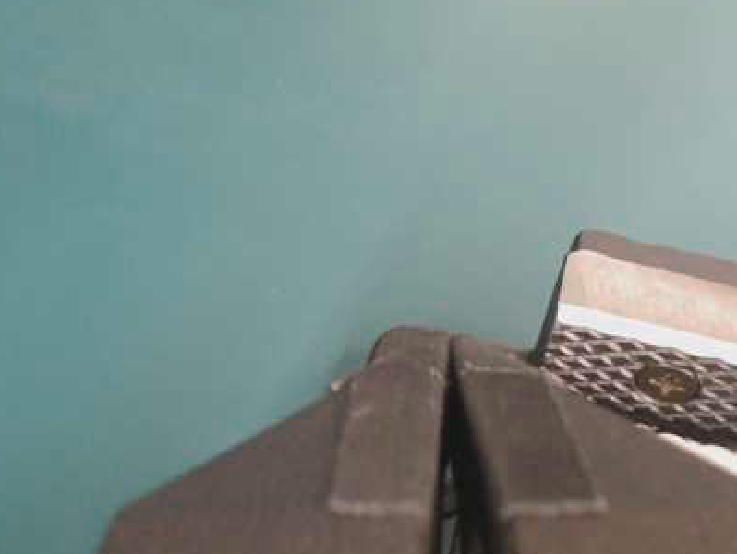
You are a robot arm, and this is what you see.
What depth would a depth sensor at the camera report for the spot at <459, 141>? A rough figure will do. 294 millimetres.
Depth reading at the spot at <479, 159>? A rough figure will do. 291 millimetres.
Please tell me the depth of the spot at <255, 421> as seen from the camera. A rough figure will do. 238 millimetres.
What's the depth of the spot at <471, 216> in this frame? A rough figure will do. 279 millimetres.
